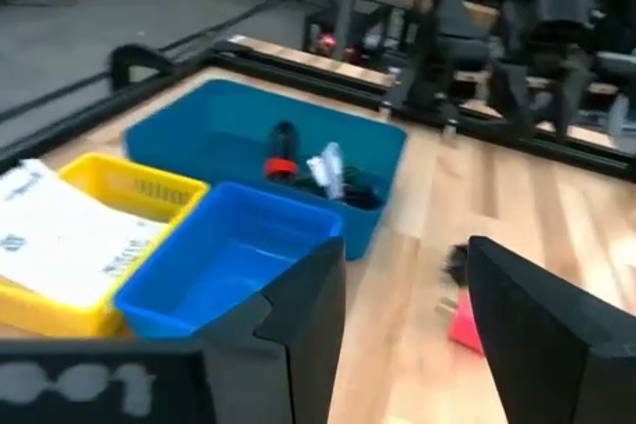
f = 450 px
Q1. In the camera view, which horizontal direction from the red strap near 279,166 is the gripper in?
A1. right

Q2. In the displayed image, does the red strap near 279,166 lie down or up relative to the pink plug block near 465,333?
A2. up

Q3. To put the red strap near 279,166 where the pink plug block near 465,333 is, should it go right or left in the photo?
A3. right

